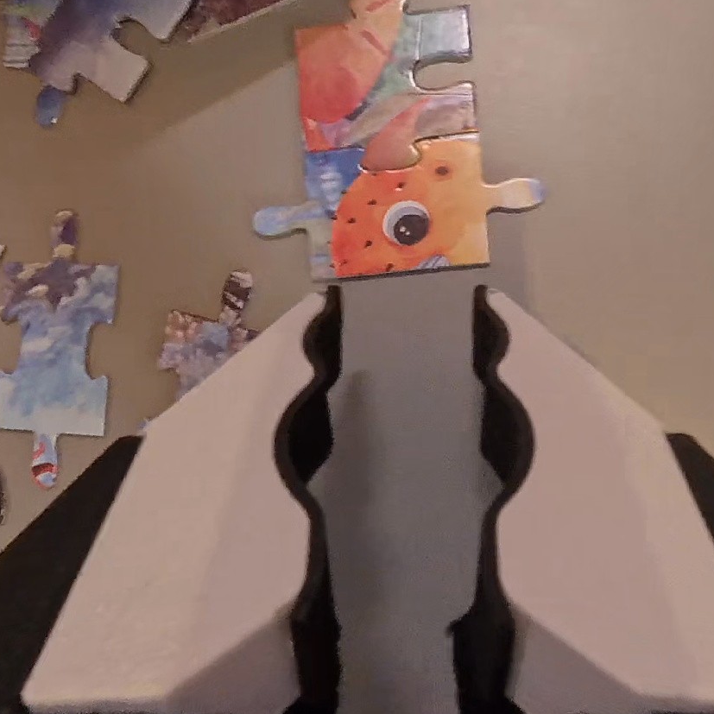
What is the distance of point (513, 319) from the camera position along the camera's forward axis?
0.12 meters

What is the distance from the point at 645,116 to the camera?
0.17 metres

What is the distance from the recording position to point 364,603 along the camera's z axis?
0.18m

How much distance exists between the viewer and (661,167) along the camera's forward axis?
167mm

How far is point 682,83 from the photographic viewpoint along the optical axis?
6.59 inches

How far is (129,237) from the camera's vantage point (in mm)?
199

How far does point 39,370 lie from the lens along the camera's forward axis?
0.658 feet

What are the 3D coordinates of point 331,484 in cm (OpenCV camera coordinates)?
(-0.5, 3.3, 18.1)

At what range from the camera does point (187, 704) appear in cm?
6.4

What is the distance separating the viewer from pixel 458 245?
6.98 inches
